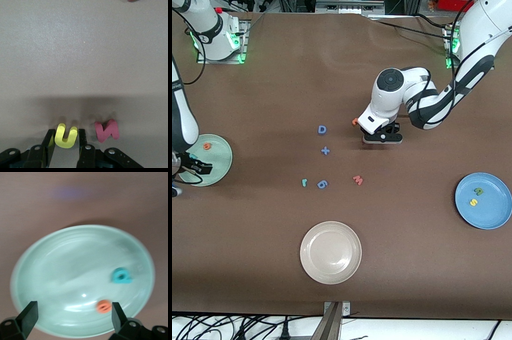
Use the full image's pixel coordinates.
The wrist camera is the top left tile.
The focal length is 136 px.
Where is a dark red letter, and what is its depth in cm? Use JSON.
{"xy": [107, 131], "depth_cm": 15.1}
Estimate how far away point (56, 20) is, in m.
0.144
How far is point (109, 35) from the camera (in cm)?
14.6
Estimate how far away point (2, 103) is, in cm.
15.3
